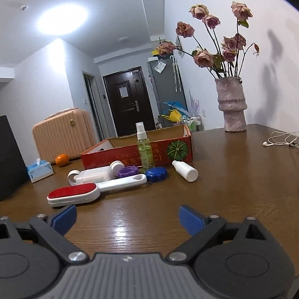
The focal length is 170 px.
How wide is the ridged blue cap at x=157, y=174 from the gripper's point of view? 4.8cm
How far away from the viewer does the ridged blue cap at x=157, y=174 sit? 38.0cm
